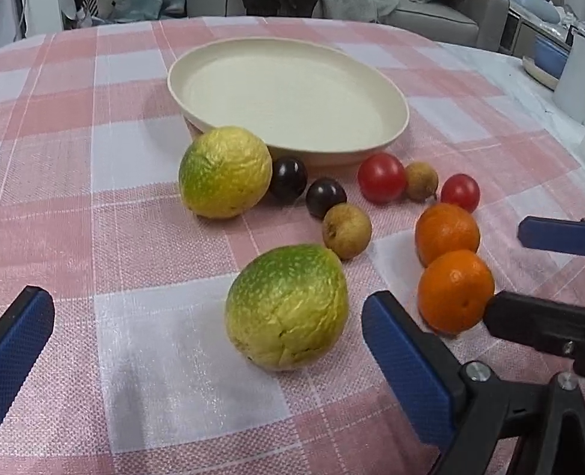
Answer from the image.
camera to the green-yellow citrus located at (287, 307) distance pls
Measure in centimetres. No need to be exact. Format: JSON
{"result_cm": 13}
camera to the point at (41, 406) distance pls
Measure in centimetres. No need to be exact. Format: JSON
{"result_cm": 11}
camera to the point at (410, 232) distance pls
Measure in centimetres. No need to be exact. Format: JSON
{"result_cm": 22}
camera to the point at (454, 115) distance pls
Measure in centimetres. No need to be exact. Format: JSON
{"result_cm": 35}
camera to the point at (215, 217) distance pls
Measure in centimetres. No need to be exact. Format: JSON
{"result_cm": 19}
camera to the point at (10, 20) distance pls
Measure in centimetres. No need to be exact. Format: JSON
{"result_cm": 75}
